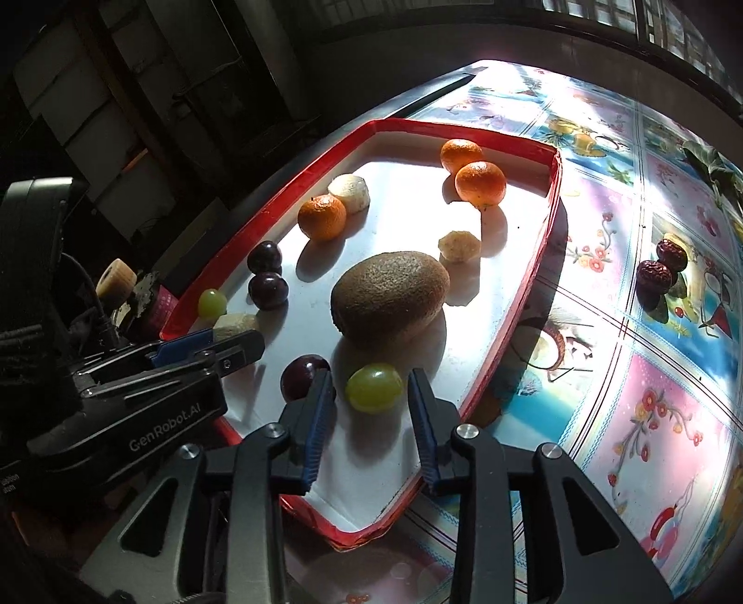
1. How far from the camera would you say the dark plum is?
about 5.2 inches
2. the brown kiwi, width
about 1.6 inches
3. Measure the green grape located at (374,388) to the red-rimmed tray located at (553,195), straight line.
about 6.2 inches
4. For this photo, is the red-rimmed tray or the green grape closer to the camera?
the green grape
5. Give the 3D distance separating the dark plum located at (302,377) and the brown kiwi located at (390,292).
about 2.3 inches
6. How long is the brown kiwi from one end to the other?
about 2.4 inches
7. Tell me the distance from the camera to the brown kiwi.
about 5.1 inches
